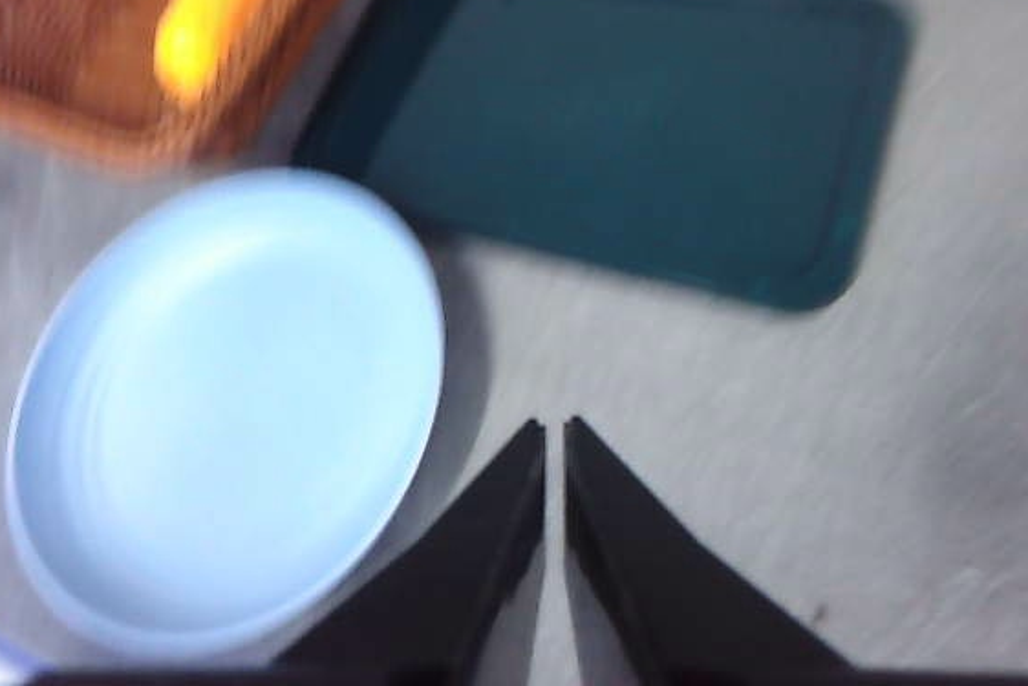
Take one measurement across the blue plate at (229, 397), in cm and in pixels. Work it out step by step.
True size ~ 20.3 cm
Opposite edges: (108, 645), (340, 182)
Size in pixels = sqrt((340 - 108)**2 + (645 - 182)**2) = 518 px
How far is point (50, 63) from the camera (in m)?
0.466
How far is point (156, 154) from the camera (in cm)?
36.1
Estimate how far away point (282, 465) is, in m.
0.345
